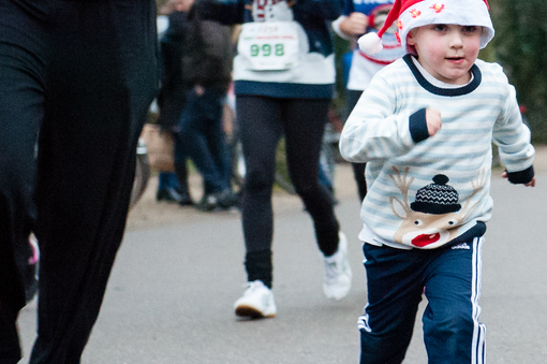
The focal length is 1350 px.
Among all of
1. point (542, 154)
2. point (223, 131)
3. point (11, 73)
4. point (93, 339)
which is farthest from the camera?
point (542, 154)

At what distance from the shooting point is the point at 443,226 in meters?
3.65

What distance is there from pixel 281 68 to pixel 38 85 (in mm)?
2958

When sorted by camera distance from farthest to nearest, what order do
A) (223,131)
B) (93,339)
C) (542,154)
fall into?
(542,154), (223,131), (93,339)

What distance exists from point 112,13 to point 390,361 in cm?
123

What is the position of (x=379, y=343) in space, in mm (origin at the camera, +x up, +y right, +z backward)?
(-446, 293, -3756)

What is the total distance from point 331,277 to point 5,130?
11.9 feet

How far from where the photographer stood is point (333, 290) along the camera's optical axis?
22.4 feet

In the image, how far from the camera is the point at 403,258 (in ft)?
12.1

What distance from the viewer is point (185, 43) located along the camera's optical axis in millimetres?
12817

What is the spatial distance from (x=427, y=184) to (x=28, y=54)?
1.11 meters

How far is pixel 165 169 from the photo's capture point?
13.0 metres

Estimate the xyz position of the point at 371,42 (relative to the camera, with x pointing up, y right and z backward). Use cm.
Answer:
(42, 30, -407)

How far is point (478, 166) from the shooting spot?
370 cm

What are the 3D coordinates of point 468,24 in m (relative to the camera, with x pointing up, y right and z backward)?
(0.43, 0.53, -3.65)

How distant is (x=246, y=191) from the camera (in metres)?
6.41

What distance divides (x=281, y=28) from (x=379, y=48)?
250 centimetres

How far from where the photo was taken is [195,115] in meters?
12.7

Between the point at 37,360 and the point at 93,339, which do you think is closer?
the point at 37,360

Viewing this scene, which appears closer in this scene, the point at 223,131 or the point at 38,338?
the point at 38,338

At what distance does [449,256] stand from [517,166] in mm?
394

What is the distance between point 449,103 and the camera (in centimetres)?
367

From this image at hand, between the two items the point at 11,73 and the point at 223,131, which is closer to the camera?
the point at 11,73
